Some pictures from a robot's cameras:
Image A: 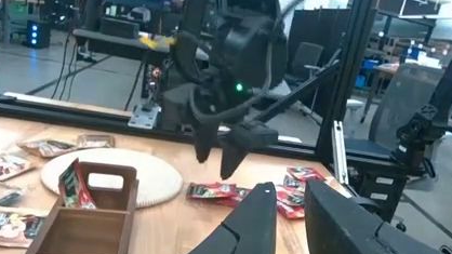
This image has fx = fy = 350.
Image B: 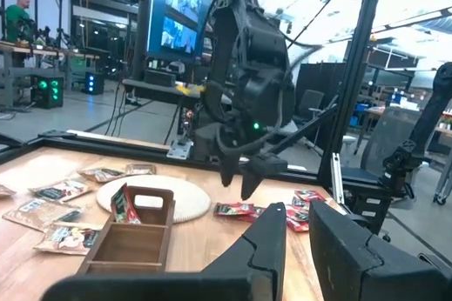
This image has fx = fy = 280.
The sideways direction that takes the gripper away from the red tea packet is right.
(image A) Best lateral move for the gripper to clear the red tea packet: right.
